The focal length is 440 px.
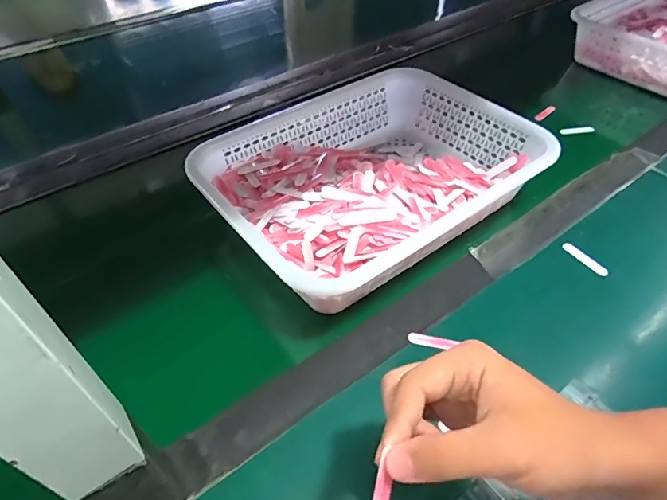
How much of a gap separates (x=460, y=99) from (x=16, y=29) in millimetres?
1997

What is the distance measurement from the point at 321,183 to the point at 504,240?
0.713ft

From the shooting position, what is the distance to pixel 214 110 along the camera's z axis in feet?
2.332

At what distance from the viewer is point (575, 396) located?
36.7 cm

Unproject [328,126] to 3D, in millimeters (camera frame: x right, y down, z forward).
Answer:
(-7, -164, 588)

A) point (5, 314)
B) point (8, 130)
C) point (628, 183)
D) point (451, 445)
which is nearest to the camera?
point (5, 314)

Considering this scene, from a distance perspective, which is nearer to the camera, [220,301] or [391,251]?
[391,251]

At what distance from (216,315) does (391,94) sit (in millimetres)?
386

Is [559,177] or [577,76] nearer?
[559,177]

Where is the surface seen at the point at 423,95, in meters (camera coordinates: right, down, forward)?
(0.125, -0.215, 0.619)

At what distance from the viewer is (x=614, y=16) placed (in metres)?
0.828

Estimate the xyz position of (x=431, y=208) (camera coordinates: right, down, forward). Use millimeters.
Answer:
(105, -44, 476)

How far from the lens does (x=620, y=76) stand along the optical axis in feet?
2.511

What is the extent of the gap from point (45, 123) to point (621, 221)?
1307mm

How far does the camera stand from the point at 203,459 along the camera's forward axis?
1.115ft

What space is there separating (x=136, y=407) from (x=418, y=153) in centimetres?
46.2

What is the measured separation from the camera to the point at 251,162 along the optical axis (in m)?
0.536

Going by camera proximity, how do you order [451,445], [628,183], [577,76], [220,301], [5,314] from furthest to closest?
[577,76] → [628,183] → [220,301] → [451,445] → [5,314]

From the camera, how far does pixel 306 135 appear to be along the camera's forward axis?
0.573 meters

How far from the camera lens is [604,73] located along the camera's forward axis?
78.3cm

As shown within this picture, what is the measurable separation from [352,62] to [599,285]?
1.893 feet

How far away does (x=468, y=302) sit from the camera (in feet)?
1.425

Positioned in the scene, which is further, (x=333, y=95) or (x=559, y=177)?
(x=559, y=177)
